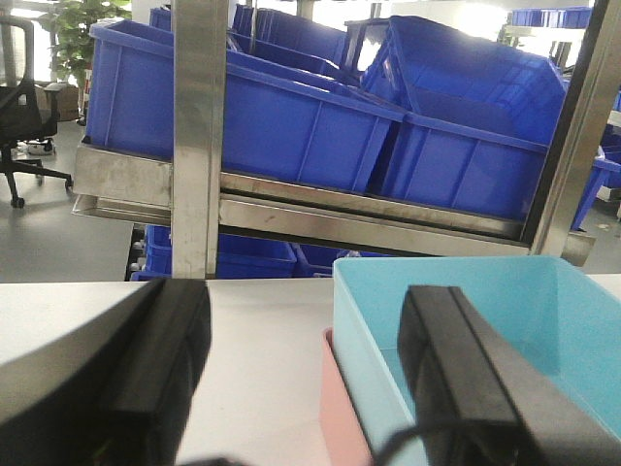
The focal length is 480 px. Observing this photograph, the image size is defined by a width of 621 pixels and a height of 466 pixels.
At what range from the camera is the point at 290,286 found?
742mm

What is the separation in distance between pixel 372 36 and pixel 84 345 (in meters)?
1.120

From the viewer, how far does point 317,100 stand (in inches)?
28.51

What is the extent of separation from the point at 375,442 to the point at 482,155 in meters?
0.603

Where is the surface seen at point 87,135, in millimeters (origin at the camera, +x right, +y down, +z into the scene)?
(-295, -105, 679)

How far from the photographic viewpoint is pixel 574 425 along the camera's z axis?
0.225 ft

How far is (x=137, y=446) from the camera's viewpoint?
75mm

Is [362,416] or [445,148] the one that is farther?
[445,148]

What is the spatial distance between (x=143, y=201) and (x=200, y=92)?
0.671ft

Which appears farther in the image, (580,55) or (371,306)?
(580,55)

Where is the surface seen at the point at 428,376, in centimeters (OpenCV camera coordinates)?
(2.4, 3.1, 9.1)

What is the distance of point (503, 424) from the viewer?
0.228 ft

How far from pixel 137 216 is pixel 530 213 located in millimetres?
655

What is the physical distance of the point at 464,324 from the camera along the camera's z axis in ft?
0.317

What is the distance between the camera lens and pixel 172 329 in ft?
0.310

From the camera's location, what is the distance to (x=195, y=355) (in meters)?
0.102

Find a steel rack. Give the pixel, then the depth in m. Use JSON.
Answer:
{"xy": [369, 218], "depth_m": 0.783}
